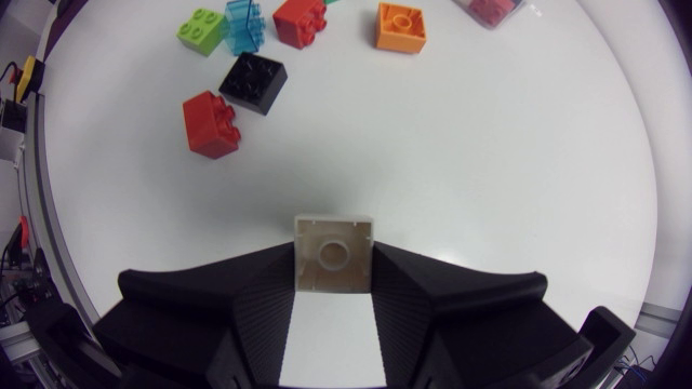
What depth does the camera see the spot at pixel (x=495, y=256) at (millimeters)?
145 mm

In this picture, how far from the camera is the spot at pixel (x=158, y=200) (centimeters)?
14.4 cm

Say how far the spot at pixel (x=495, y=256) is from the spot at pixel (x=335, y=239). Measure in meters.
0.132 m

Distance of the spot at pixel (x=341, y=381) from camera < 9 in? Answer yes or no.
yes

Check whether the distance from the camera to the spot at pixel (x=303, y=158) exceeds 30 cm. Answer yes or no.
no

